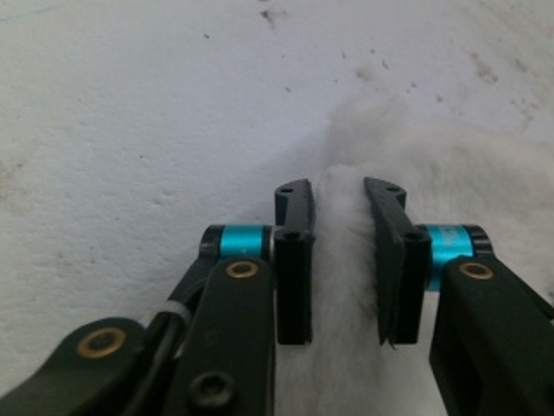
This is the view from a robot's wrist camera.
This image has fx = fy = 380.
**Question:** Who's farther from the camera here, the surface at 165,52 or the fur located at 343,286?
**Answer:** The surface at 165,52 is deeper.

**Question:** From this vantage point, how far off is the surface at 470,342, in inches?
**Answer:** Maybe 2.3 inches.

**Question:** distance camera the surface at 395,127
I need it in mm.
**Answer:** 153 millimeters or so.

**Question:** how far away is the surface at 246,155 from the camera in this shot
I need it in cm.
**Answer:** Around 13.4 centimeters.

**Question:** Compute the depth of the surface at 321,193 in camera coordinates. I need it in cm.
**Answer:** Its depth is about 11.4 centimeters.

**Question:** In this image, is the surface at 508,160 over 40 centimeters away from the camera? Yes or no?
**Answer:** No

